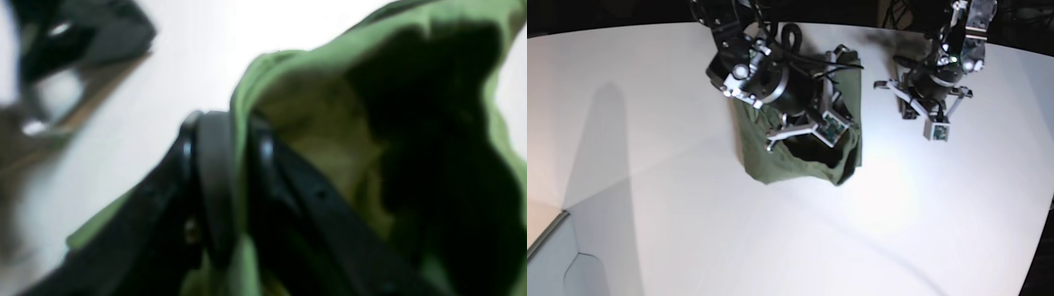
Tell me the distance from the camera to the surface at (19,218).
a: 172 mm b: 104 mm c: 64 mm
a

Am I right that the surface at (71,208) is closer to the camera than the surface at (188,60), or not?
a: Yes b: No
a

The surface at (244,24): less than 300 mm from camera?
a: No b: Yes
b

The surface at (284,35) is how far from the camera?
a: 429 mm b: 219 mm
b

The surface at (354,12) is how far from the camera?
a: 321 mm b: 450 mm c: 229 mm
c

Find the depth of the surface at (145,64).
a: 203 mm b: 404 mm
a

